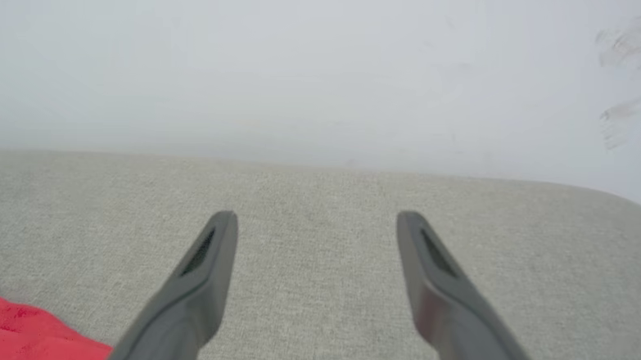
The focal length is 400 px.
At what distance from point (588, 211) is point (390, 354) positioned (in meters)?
0.273

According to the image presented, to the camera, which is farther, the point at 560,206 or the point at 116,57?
the point at 116,57

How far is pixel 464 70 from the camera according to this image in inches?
21.14

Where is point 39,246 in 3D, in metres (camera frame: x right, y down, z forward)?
(-0.237, 0.056, 0.324)

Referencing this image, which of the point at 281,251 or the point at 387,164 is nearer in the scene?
the point at 281,251

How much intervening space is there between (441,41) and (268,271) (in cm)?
38.4

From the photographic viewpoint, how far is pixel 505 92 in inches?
21.46

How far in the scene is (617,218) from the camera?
0.387 meters

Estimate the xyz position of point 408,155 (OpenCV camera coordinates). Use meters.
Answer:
(0.133, -0.038, 0.611)

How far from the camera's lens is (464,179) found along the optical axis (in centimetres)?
43.5

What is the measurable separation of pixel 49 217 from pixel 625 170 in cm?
72.9

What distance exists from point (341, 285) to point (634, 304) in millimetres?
217

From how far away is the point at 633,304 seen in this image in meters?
0.289

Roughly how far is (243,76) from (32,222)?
331 millimetres

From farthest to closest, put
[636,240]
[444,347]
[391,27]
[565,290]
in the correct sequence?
[391,27] > [636,240] > [565,290] > [444,347]

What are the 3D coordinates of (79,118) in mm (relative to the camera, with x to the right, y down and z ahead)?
(-400, -103, 653)

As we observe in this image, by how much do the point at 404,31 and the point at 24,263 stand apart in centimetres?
48.1

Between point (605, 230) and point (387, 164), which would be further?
point (387, 164)

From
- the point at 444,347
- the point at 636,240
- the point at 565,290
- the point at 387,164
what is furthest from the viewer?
the point at 387,164

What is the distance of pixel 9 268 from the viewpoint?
11.93 inches

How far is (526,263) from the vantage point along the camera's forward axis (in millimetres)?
320

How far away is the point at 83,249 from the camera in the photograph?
0.320 meters

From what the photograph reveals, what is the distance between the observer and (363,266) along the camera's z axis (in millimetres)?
309
